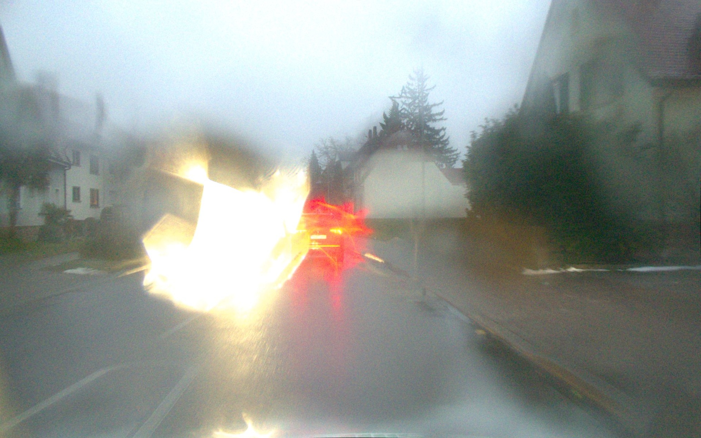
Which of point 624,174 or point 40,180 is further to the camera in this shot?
point 40,180

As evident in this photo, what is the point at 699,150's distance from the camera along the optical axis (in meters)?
17.1

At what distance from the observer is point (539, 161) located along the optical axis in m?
14.8

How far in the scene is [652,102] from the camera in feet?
55.8

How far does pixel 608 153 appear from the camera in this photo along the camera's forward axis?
48.4 ft

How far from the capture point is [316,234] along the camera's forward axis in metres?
19.2

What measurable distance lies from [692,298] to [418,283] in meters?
6.11

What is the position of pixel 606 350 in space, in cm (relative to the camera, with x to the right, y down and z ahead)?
(273, 140, 643)

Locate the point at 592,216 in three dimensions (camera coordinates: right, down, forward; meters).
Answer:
(5.75, 0.03, 14.34)

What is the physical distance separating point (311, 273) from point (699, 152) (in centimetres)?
1210

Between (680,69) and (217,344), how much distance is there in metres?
15.7

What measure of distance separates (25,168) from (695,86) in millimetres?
23452

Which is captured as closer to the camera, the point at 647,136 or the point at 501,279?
the point at 501,279

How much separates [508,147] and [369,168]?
47766mm

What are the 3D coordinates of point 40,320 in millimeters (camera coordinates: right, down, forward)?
(-5139, 1623, 9590)

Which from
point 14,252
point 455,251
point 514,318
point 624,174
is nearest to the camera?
point 514,318

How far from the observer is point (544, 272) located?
1426 centimetres

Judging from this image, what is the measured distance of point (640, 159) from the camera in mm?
14592

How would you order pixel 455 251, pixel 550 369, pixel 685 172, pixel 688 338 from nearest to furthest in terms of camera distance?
pixel 550 369
pixel 688 338
pixel 685 172
pixel 455 251

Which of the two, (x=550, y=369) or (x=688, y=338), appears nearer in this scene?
(x=550, y=369)

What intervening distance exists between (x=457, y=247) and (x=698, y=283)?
1043cm

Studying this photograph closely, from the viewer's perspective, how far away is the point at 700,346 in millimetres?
6368

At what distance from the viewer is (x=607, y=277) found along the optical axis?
12786 millimetres
